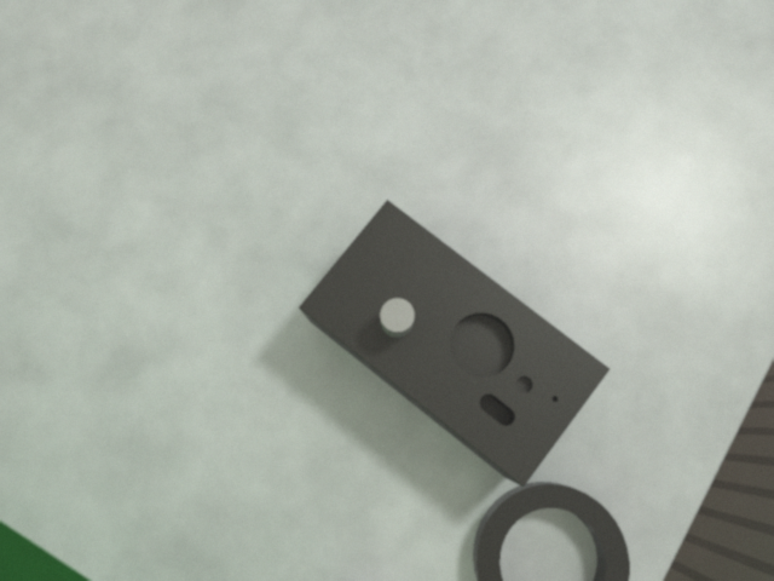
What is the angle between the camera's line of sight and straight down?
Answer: about 10 degrees
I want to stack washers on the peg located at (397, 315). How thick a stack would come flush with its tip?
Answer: about 3.0 centimetres
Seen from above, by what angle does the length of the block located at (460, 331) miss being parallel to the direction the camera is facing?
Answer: about 50 degrees
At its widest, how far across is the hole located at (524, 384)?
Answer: about 1.2 centimetres
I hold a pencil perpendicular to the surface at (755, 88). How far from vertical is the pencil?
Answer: about 0 degrees
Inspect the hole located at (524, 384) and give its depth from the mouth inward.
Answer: about 0.7 centimetres
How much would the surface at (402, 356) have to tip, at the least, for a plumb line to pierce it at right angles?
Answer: about 0 degrees
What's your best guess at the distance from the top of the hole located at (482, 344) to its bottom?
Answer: about 1.3 centimetres
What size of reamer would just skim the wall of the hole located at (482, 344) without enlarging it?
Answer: about 4.4 centimetres
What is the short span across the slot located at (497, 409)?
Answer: about 1.3 centimetres
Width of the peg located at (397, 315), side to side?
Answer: about 2.2 centimetres
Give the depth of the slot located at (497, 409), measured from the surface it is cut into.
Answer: about 2.1 centimetres
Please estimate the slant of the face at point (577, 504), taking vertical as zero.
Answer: about 90 degrees
